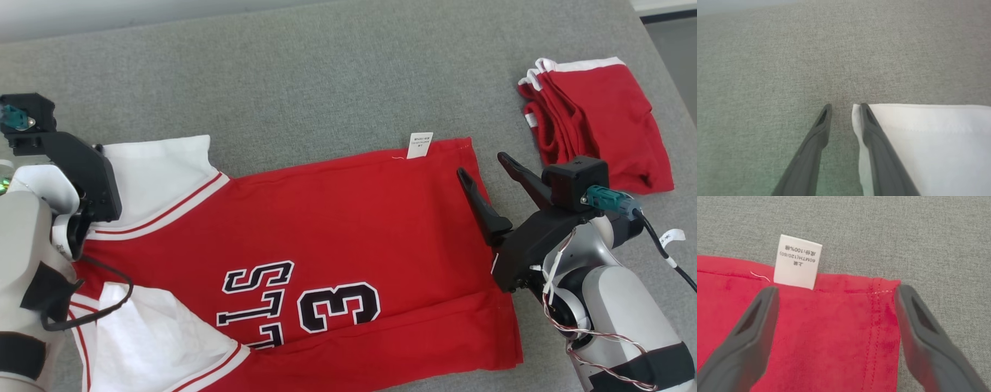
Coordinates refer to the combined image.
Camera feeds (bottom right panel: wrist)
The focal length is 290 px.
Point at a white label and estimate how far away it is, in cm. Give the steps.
Location: (798, 263)
Edge pixels: (792, 285), (801, 238)
Span in pixels = √((801 − 792)² + (285 − 238)²) = 48 px
Physical span ≈ 3.0 cm
Depth = focal length × physical span / span in pixels = 290 × 3.0 / 48 = 18.1 cm
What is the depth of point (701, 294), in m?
0.186
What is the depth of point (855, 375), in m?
0.160
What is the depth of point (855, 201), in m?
0.248
